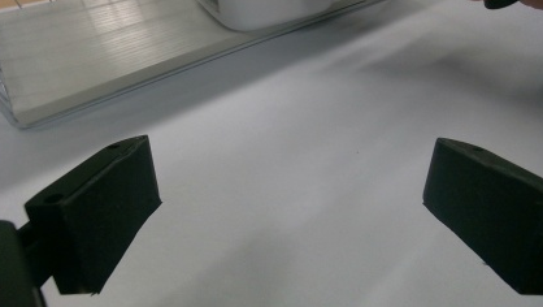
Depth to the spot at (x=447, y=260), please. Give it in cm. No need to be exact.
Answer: Its depth is about 14 cm.
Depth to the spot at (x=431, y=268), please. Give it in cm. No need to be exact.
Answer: Its depth is about 14 cm.
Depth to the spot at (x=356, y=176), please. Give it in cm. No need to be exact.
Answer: Its depth is about 17 cm.
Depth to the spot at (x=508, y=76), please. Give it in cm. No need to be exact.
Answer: Its depth is about 24 cm.
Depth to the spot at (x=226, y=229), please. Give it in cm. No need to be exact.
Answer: Its depth is about 15 cm.
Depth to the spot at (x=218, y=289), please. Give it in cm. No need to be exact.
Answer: Its depth is about 13 cm.
